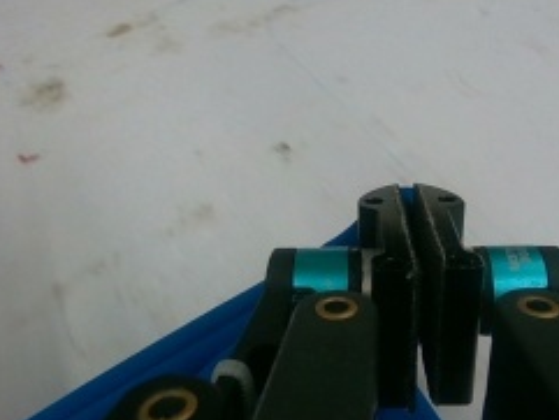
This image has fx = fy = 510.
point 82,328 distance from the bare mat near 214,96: 0.14 m.
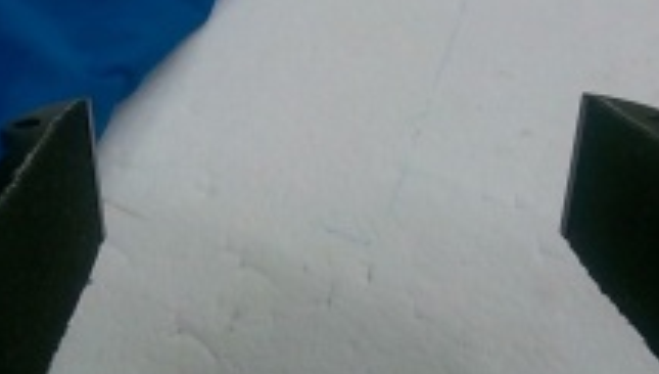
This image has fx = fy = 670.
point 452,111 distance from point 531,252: 0.04 m.
